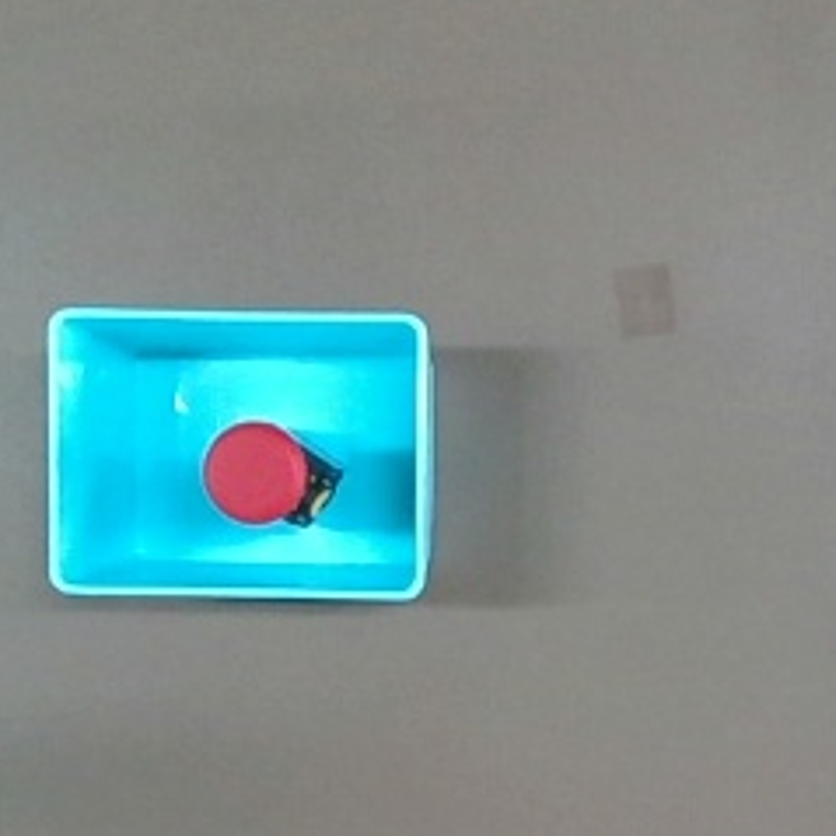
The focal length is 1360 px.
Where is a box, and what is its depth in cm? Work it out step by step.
Position in the image: (239, 337)
Opposite edges: (50, 454), (431, 454)
Span in the image = 431 − 50 = 381 px
True span ≈ 15.2 cm
Distance = focal length × true span / span in the image = 1360 × 15.2 / 381 = 54.3 cm
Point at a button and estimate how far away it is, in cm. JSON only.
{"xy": [253, 466], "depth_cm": 50.5}
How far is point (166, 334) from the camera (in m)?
0.536
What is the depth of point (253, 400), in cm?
58.1
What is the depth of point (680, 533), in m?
0.586
